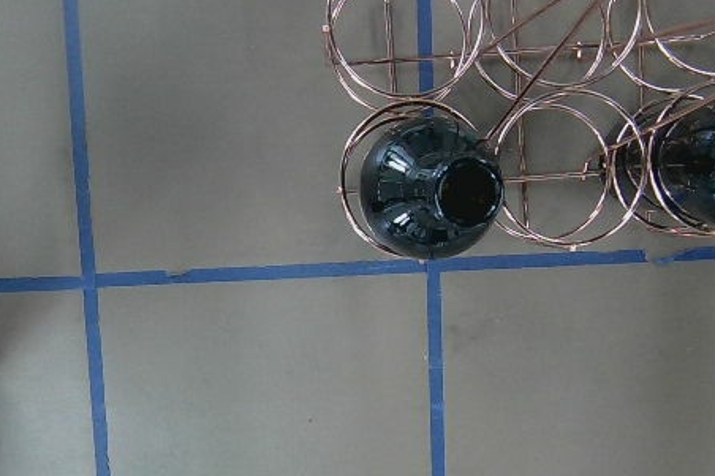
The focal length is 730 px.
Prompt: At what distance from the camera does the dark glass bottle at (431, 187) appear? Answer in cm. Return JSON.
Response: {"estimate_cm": 27.6}

